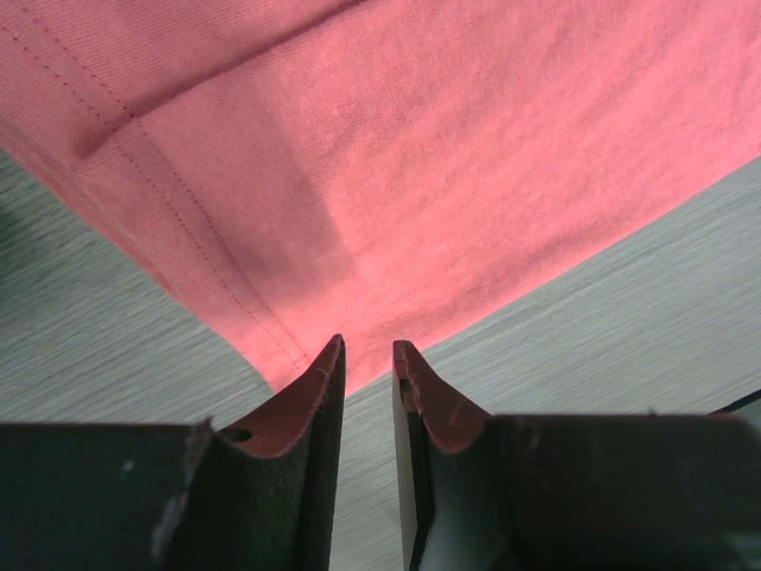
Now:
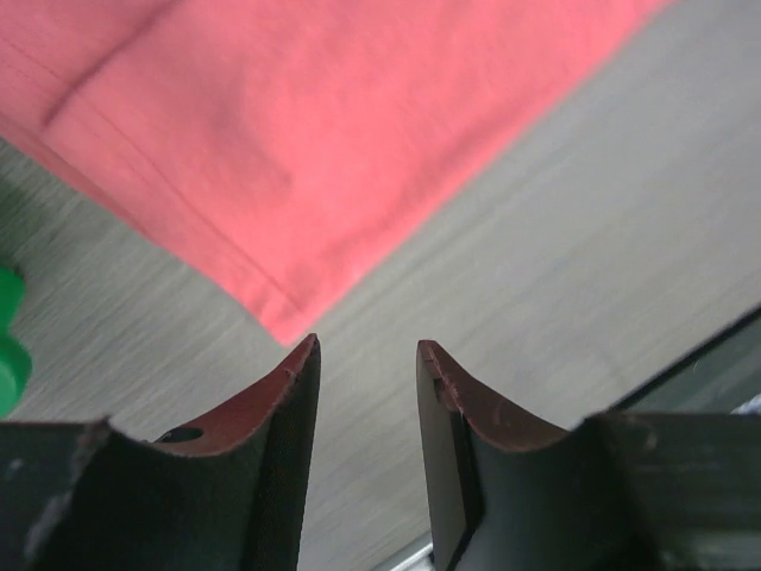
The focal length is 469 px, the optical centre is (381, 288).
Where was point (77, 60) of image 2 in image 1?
[140, 73]
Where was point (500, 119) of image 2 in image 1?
[597, 227]
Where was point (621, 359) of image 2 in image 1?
hidden
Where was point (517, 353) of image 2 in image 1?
hidden
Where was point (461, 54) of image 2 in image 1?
[589, 156]
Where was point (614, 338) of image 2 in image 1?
hidden
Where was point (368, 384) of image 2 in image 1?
[364, 453]
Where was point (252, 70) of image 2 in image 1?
[361, 130]
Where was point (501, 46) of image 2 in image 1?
[629, 157]
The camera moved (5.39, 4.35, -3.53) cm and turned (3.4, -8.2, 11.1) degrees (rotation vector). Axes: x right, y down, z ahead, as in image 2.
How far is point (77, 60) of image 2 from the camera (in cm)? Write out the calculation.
Same point in image 1: (140, 73)
Lens distortion: small
Without the rotation = (140, 73) rotated by (-3.4, 8.2, -11.1) degrees = (193, 158)
Shift in x = 193 − 77 = 116 px
Pixels from centre = 193 − 381 = -188 px
Depth = (focal length × move right − pixels from centre × move ahead) ÷ shift = (469 × 5.39 − (-188) × (-3.53)) ÷ 116 = (2527.91 − 663.64) ÷ 116 = 1864.27 ÷ 116 = 16.1 cm
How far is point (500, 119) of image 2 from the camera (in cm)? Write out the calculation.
Same point in image 1: (597, 227)
Lens distortion: small
Without the rotation = (597, 227) rotated by (-3.4, 8.2, -11.1) degrees = (667, 201)
Shift in x = 667 − 500 = 167 px
Pixels from centre = 667 − 381 = 286 px
Depth = (focal length × move right − pixels from centre × move ahead) ÷ shift = (469 × 5.39 − 286 × (-3.53)) ÷ 167 = (2527.91 − (-1009.58)) ÷ 167 = 3537.49 ÷ 167 = 21.2 cm
